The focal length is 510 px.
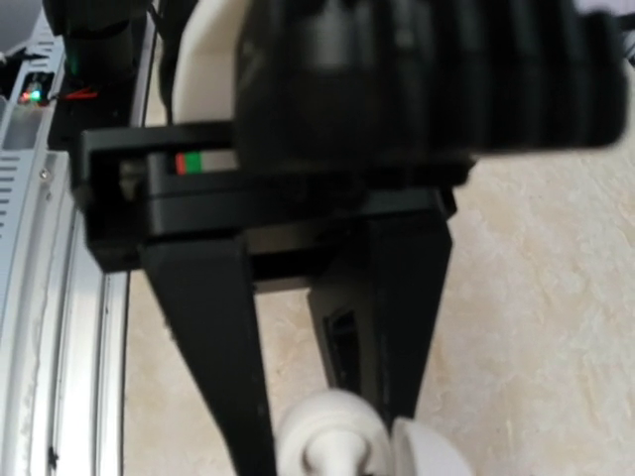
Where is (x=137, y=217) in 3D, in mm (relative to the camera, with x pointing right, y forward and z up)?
(-38, 106, 4)

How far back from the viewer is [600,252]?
0.486m

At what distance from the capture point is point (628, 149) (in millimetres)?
589

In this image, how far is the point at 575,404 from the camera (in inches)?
15.41

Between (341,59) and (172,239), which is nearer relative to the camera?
(341,59)

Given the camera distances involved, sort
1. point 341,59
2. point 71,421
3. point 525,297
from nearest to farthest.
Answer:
point 341,59 < point 71,421 < point 525,297

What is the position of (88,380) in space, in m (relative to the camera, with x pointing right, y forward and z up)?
(-0.153, 0.322, -0.097)

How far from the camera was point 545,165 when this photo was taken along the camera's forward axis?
531 mm

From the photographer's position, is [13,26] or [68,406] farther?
[13,26]

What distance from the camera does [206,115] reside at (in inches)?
4.21

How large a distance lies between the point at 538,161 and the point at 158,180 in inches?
20.45

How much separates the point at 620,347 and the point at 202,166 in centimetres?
46.8

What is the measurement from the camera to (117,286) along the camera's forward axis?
361 mm

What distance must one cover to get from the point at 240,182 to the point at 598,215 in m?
0.524

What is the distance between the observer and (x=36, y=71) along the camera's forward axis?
1.466 feet

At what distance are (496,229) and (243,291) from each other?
41.3 centimetres

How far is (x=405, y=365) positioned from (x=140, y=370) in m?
0.271

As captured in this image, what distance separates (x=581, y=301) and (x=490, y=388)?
0.144m

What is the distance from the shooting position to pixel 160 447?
0.311m

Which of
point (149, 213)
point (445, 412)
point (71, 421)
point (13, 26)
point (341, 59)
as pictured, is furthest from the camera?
point (13, 26)

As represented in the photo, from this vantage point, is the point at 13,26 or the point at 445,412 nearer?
the point at 445,412

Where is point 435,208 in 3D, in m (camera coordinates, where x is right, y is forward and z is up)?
(0.029, 0.118, 0.007)

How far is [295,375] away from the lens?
357 mm
